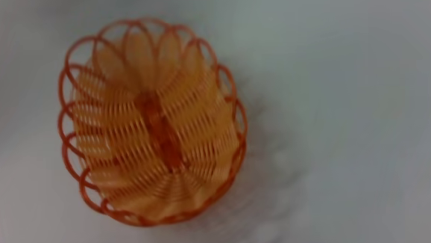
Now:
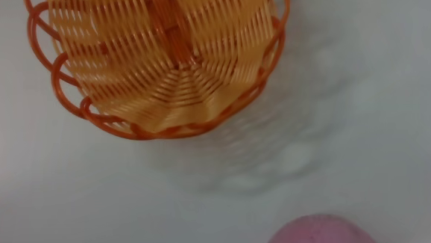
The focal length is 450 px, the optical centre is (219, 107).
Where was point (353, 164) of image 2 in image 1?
[308, 236]
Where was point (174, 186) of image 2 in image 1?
out of view
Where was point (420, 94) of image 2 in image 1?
[352, 180]
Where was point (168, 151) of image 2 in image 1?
[167, 237]
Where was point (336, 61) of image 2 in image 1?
[290, 159]
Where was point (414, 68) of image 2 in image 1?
[346, 161]
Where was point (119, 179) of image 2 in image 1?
out of view
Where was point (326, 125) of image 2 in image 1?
[286, 208]
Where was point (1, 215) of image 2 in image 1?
out of view
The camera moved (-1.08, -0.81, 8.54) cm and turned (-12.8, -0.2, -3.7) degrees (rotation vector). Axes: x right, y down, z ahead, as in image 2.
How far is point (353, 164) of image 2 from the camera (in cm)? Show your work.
In image 1: (308, 236)
Lens distortion: small
Without the rotation = (308, 236) rotated by (12.8, 0.2, 3.7) degrees = (301, 137)
Parallax in x = 301 - 353 = -52 px
Pixels from centre = 301 - 219 = 82 px
Depth = (focal length * move right - pixels from centre * move ahead) / parallax = (450 * (-1.08) - 82 * 8.54) / (-52) = (-486 - 700.28) / (-52) = -1186.28 / (-52) = 22.8 cm
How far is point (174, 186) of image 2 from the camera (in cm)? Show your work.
In image 1: out of view, so can't triangulate
Depth by eye: about 23.8 cm
